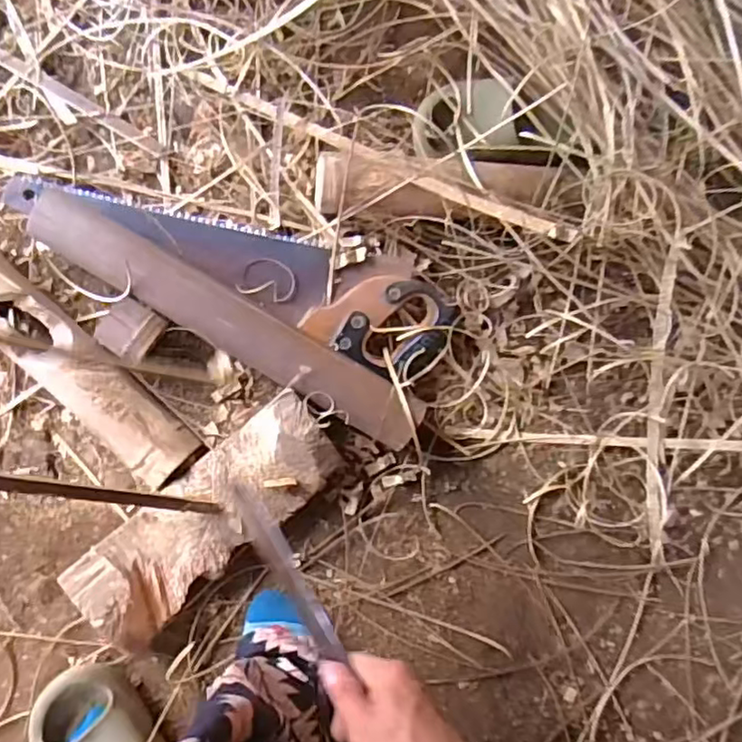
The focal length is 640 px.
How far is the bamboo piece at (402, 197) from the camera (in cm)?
69.4
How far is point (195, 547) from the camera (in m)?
0.619
